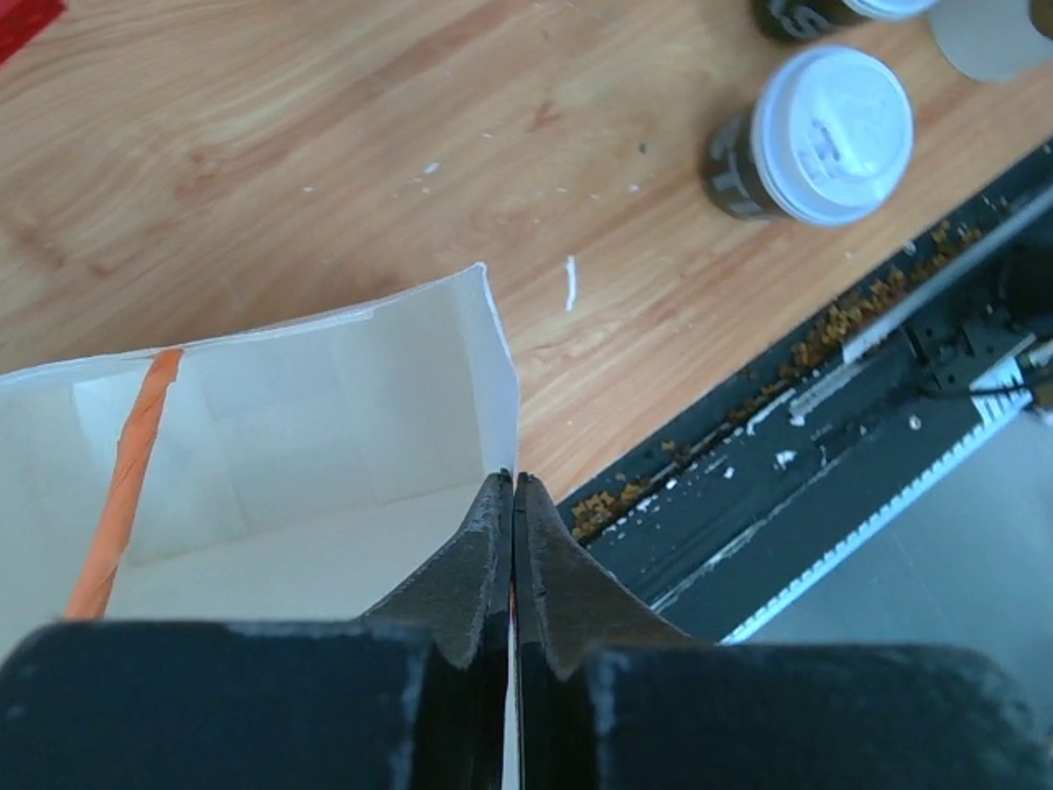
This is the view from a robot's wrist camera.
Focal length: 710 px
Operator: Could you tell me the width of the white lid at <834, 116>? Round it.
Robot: 9 cm
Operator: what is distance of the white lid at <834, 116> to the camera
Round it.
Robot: 36 cm
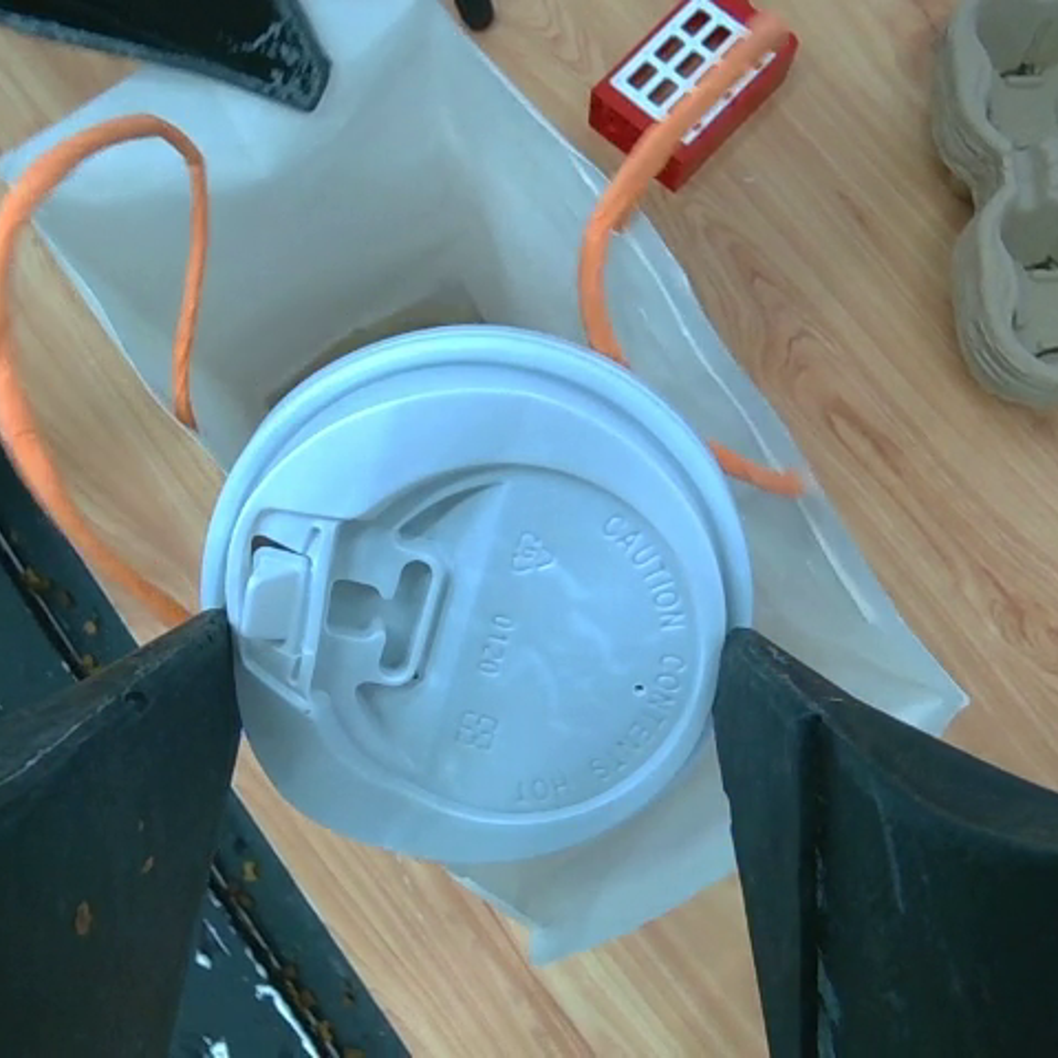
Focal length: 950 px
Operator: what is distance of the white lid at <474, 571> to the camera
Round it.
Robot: 14 cm
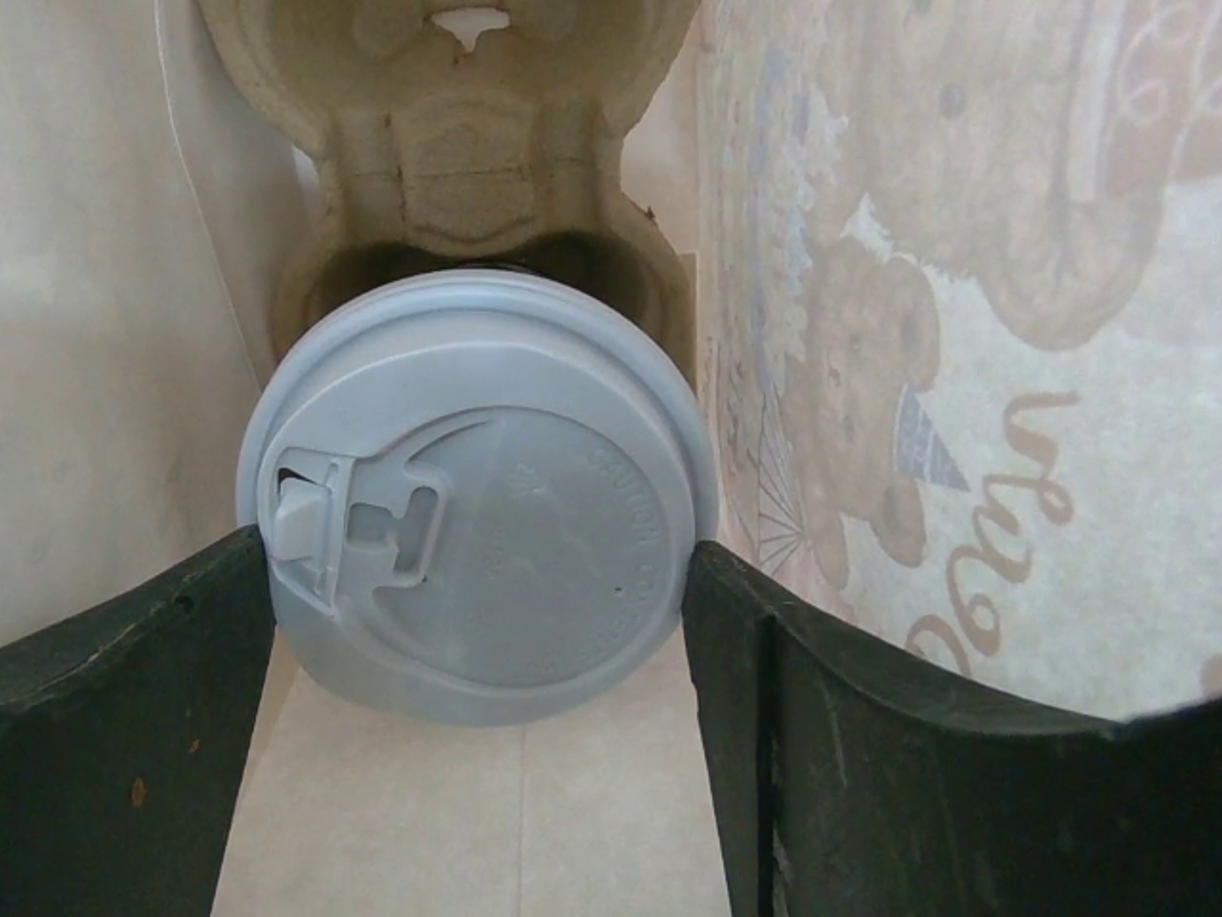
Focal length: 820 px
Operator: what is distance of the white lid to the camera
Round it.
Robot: 14 cm
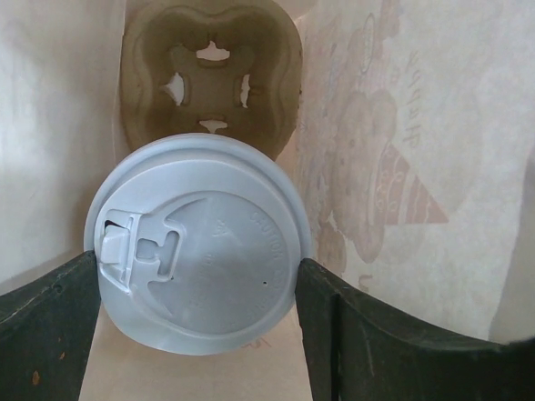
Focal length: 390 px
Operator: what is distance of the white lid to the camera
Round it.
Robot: 14 cm
